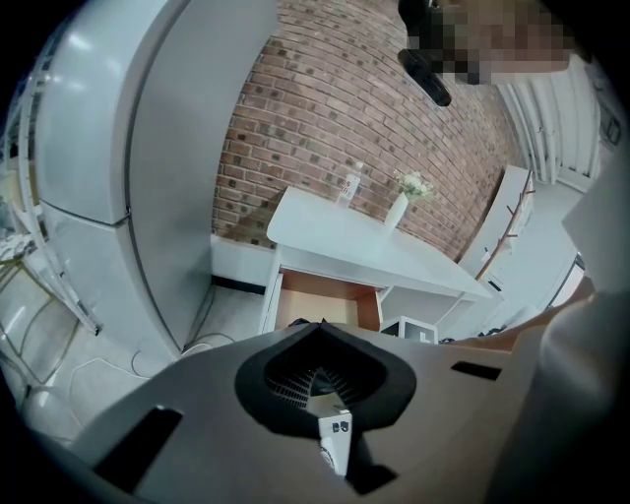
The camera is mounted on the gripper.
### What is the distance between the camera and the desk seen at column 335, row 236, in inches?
About 12.0 in.

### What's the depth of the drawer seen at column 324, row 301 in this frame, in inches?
About 17.2 in.

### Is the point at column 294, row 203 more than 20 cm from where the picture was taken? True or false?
True.

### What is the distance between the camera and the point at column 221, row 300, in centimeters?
About 80.8 cm.

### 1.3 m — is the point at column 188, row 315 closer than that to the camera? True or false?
True.

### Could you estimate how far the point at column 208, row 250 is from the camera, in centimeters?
About 71.2 cm.

